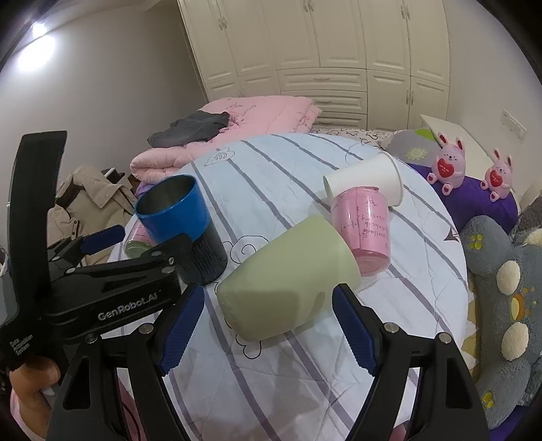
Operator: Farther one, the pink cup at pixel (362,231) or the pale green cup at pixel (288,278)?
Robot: the pink cup
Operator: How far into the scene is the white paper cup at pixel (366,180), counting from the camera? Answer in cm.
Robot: 21.3 centimeters
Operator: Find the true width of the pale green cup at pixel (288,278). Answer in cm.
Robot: 7.3 centimeters
